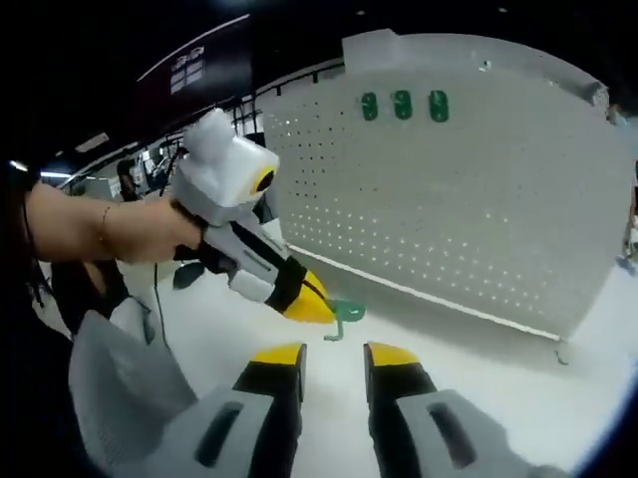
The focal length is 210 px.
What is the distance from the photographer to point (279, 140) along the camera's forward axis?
399 millimetres

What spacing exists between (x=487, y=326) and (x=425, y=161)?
288 mm

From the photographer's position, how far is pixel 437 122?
21.7 cm

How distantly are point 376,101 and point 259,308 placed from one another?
398 millimetres

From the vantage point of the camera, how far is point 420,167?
0.864 ft

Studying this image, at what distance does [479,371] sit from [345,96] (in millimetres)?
460

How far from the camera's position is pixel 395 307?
344 millimetres

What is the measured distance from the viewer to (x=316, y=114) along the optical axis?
31.8 cm

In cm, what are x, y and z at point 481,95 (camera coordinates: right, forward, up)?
(18.4, 15.9, 18.4)

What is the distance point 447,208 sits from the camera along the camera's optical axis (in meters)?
0.265

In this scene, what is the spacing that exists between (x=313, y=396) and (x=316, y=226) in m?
0.328

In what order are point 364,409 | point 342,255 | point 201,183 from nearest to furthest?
point 201,183, point 364,409, point 342,255

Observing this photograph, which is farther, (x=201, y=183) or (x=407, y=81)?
(x=407, y=81)

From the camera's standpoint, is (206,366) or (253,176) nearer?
(253,176)

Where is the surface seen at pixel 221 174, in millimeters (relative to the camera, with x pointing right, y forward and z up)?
(-76, 125, 48)

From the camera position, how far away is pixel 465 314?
0.995ft

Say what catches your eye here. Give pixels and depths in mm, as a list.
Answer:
- pegboard [478, 199]: 228 mm

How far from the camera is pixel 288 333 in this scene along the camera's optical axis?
1.025 ft
